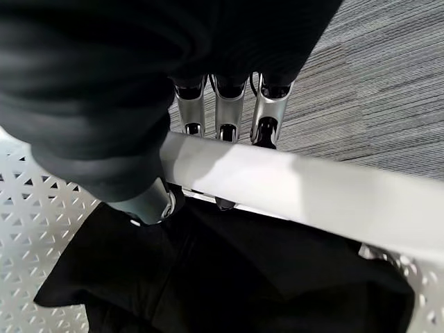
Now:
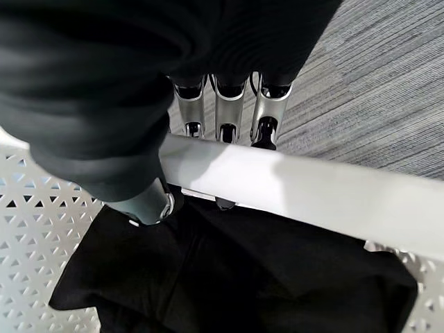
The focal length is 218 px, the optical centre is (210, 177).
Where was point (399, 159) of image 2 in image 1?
hidden
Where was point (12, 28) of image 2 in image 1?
on the gripper
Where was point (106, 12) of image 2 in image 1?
on the gripper
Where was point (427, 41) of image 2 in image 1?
out of view
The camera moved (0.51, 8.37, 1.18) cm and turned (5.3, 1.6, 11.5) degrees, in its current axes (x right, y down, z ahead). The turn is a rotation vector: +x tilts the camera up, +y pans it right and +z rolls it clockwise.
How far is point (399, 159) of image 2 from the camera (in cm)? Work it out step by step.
Same point in image 1: hidden, so can't triangulate
Depth ≈ 44.7 cm
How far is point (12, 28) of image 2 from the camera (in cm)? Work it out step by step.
Same point in image 1: it moves with the camera, so can't triangulate
Depth ≈ 3.1 cm
